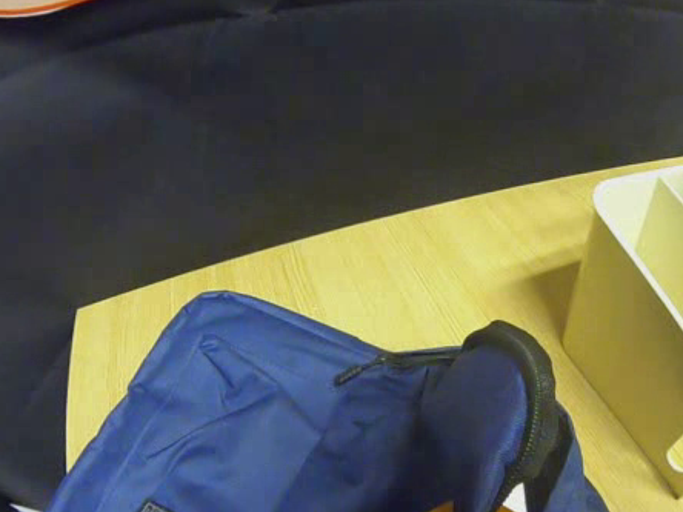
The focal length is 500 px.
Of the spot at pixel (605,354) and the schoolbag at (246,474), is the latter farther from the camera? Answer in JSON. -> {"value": false}
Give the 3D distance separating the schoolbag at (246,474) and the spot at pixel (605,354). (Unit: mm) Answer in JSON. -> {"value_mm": 316}
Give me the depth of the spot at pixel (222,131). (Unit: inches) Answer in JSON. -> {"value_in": 18.3}
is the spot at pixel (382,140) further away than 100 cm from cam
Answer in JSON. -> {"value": false}
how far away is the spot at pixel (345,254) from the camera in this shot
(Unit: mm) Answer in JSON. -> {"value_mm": 595}
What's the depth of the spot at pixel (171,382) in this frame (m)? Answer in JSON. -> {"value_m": 0.358}
